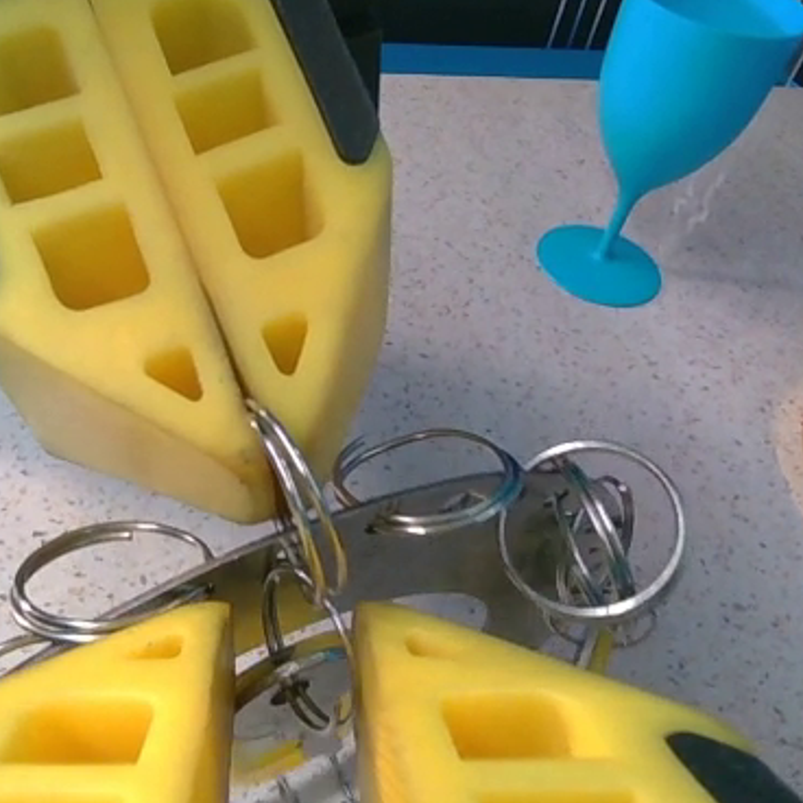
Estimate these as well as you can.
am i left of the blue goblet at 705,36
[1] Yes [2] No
1
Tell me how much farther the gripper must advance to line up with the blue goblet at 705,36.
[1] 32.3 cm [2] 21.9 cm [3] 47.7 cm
1
